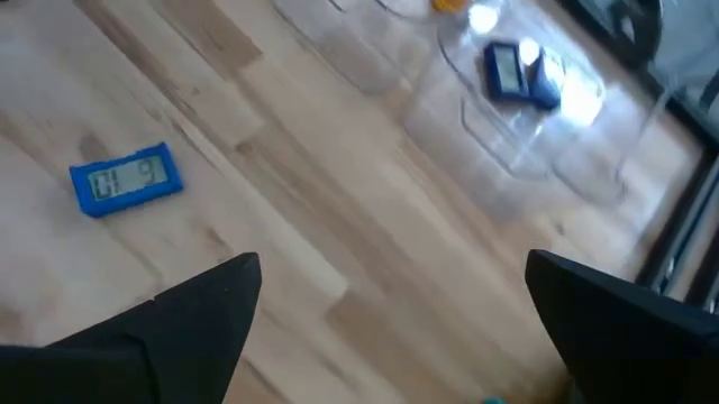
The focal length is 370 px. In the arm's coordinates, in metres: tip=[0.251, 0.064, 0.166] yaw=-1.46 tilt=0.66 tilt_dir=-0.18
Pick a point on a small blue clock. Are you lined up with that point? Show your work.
Small blue clock: pixel (120, 183)
Spot straight below the gripper: (328, 286)
Error right in the image: about -0.151 m
Error up in the image: about 0.067 m
Image right, in the arm's axes = (cos(yaw), sin(yaw)) = (cos(-1.46), sin(-1.46)) = (0.111, -0.994)
Image up, in the arm's axes = (-sin(yaw), cos(yaw)) = (0.994, 0.111)
Move = error right * image right + error up * image up = -0.151 * (0.111, -0.994) + 0.067 * (0.994, 0.111) = (0.050, 0.158) m
New position = tip + move = (0.251, 0.064) + (0.050, 0.158) = (0.301, 0.222) m
Length of the move = sqrt(0.050^2 + 0.158^2) = 0.166 m
Lined up (within 0.02 m)? 0.166 >= 0.02, so no
